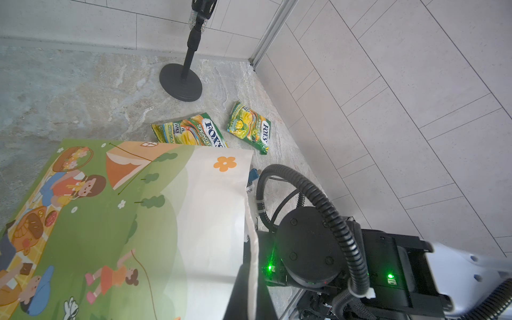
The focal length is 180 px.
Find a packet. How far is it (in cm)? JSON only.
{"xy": [248, 124], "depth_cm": 56.2}
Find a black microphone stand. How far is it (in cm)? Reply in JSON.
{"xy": [180, 81], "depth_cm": 48.5}
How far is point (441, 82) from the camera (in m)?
0.444
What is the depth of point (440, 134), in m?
0.472
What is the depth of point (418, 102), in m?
0.482
